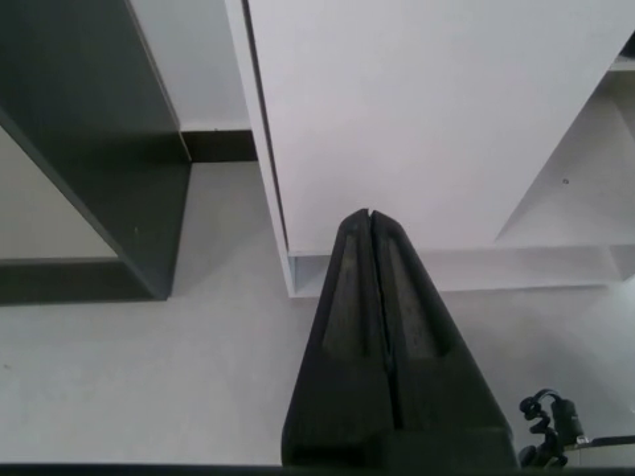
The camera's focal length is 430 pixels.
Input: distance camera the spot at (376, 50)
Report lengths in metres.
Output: 0.261
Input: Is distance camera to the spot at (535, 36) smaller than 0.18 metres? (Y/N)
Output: N
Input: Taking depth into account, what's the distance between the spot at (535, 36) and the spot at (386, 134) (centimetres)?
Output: 11.2
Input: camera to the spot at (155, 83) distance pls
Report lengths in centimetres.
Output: 56.5
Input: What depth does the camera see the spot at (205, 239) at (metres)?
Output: 0.633
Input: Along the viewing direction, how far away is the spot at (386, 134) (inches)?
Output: 12.7
